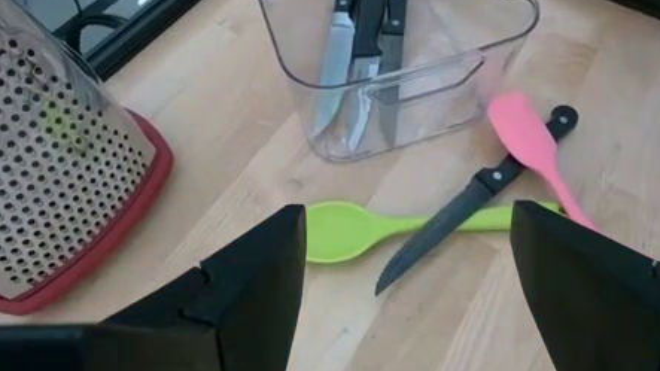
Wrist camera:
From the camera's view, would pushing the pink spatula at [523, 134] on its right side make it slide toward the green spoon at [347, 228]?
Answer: yes
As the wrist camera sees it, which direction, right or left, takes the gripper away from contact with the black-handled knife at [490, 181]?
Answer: left
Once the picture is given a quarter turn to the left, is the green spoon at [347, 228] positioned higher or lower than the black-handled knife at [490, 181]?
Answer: lower
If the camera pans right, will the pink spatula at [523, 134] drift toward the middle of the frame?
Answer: yes
